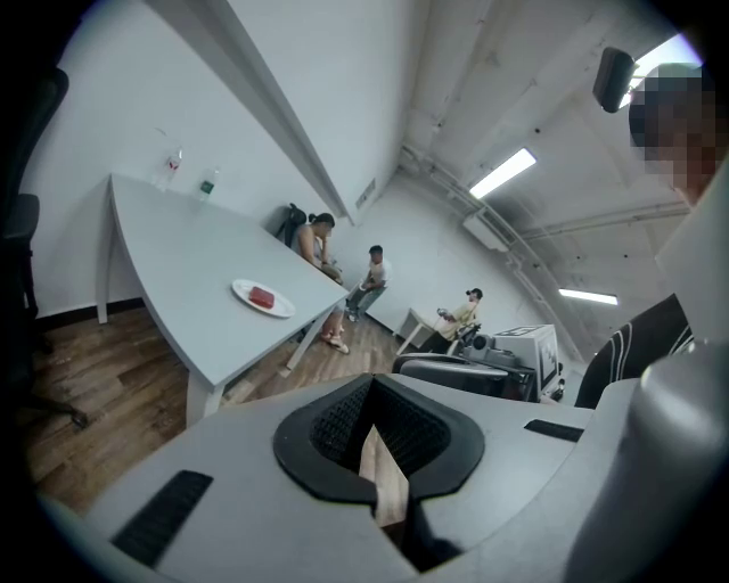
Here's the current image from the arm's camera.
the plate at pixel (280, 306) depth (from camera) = 44 cm
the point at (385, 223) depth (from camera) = 354 cm
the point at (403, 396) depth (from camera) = 8 cm
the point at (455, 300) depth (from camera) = 364 cm
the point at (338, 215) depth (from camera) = 270 cm
